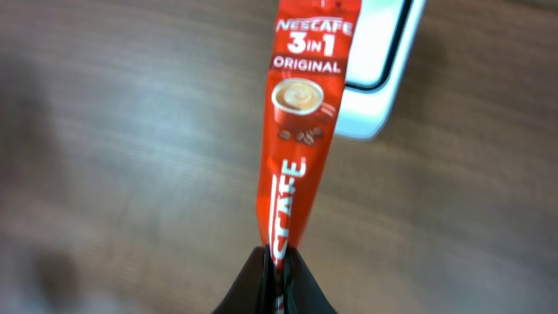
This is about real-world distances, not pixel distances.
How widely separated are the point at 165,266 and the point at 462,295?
281 mm

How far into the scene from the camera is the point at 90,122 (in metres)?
0.309

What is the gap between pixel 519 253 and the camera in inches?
9.78

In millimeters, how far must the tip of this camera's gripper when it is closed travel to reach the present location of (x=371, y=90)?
163

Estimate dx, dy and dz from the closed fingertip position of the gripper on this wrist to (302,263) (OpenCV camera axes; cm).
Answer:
(0.8, -0.5, -1.6)

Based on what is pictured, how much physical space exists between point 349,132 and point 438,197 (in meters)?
0.103

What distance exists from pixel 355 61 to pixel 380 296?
20.8 centimetres

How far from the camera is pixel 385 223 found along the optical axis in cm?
26.3

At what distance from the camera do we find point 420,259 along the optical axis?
0.257 m

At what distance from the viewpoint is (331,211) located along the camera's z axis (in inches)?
10.64

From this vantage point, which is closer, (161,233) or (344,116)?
(344,116)

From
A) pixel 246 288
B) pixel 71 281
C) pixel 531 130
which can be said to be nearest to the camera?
pixel 246 288

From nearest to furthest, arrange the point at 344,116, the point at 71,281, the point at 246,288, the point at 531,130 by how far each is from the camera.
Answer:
the point at 246,288
the point at 344,116
the point at 531,130
the point at 71,281

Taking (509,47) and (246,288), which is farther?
(509,47)

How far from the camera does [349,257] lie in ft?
0.867

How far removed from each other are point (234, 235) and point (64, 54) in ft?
0.933

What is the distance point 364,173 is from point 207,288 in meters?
0.189

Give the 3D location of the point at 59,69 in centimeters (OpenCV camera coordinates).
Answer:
(-24.8, -9.9, 32.0)

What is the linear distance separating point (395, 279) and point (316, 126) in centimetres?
23.2

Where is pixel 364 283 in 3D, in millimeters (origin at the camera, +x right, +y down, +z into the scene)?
(81, 118, 261)

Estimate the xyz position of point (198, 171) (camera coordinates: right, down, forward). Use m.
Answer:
(-0.080, 0.016, 0.289)

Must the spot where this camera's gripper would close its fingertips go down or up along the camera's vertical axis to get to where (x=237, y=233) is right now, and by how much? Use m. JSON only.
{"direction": "down", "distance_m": 0.041}

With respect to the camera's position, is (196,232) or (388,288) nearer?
(388,288)

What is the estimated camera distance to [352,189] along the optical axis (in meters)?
0.270

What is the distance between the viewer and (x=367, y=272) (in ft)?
0.857

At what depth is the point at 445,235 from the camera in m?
0.257

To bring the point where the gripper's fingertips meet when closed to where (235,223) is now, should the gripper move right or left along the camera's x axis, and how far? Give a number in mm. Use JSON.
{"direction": "left", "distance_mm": 40}
